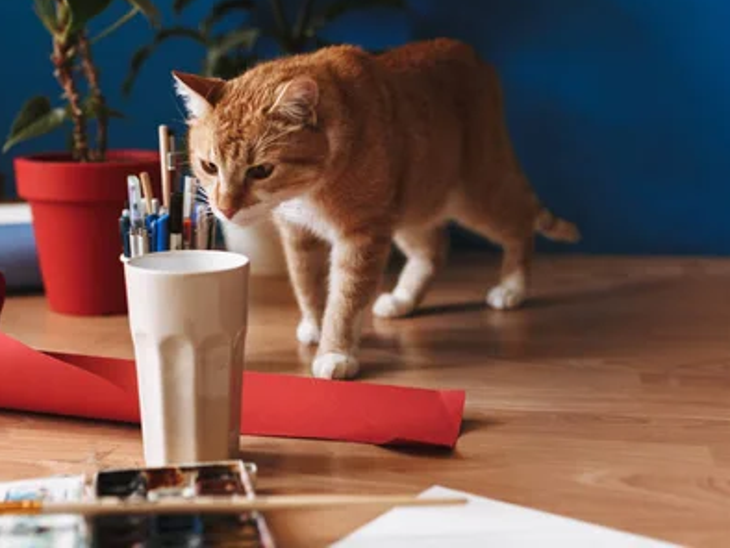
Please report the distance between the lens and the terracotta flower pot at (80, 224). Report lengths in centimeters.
Approx. 133 centimeters.
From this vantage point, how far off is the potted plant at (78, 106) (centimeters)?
Approx. 136 centimeters.
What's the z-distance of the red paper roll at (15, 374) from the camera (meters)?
Approx. 1.05 meters.
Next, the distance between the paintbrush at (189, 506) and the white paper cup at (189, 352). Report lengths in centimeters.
Approx. 12 centimeters.
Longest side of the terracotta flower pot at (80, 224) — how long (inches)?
Approx. 5 inches.
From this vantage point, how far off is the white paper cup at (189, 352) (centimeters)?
Approx. 94 centimeters.
